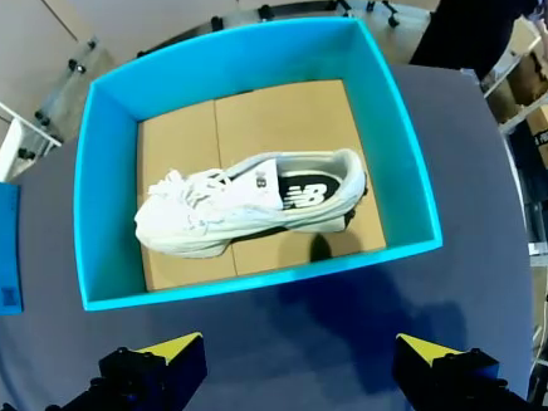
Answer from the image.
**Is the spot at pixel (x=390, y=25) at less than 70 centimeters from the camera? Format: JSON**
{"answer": false}

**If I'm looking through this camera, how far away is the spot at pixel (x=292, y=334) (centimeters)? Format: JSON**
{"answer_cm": 33}

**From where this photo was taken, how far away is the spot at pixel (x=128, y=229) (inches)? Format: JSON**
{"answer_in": 13}

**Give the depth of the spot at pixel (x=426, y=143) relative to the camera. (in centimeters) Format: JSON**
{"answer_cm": 37}

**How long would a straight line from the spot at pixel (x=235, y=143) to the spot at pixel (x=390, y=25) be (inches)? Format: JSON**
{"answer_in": 70}

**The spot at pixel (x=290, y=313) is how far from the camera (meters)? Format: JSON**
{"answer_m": 0.33}

